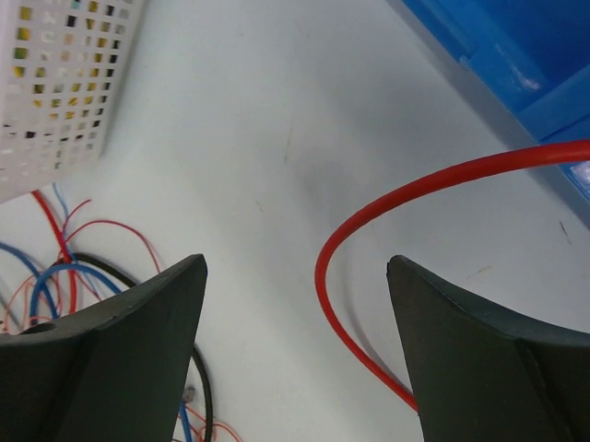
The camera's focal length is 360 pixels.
How far from the camera would you say the spot at pixel x=136, y=113 is?
(A) 46.7 cm
(B) 17.2 cm
(C) 10.4 cm
(D) 28.4 cm
D
How far from the camera would you say the spot at pixel x=571, y=59 is?
(A) 15.7 cm
(B) 32.4 cm
A
How far from the camera would you say the spot at pixel x=106, y=92 is?
(A) 26.5 cm
(B) 45.3 cm
A
How far from the camera would you say the spot at pixel x=243, y=70 is?
(A) 13.6 cm
(B) 23.3 cm
(C) 7.9 cm
B
How far from the camera would you say the spot at pixel x=338, y=186 is?
(A) 34.9 cm
(B) 22.2 cm
B
